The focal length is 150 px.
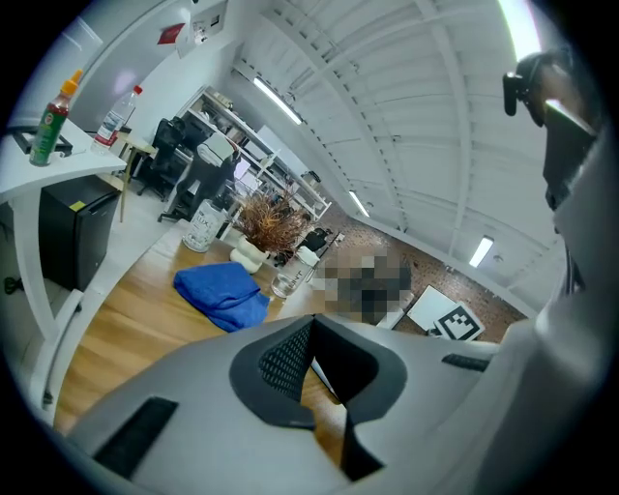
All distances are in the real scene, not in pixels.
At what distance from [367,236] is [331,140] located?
10.051 feet

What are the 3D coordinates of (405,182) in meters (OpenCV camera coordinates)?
(1.918, -1.300, 2.532)

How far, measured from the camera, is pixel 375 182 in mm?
3275

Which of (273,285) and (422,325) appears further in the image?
(422,325)

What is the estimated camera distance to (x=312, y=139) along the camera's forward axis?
313.6 cm

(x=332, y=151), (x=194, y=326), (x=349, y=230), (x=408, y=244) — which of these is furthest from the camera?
(x=349, y=230)

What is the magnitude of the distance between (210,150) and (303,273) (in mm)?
1595

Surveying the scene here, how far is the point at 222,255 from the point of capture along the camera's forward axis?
37.8 cm

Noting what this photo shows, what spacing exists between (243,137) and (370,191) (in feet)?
11.512

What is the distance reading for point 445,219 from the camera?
8.032 feet

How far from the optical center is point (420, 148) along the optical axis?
1658 millimetres

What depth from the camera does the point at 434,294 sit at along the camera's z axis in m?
2.814

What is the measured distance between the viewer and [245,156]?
2538mm

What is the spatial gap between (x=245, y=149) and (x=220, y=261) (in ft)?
11.636

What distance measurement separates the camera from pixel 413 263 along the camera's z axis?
11.426ft

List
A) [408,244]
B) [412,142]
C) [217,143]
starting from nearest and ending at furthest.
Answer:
[217,143] < [412,142] < [408,244]

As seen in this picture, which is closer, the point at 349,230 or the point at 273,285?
the point at 273,285

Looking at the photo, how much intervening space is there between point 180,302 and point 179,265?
92mm

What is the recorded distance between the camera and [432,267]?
3.148 metres

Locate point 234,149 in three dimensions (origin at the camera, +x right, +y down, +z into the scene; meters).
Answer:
(-0.802, -1.014, 1.262)

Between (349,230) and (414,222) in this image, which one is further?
(349,230)

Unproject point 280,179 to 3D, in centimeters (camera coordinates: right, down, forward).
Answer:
(-79.0, -169.0, 346.0)

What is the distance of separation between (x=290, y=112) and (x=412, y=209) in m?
3.371
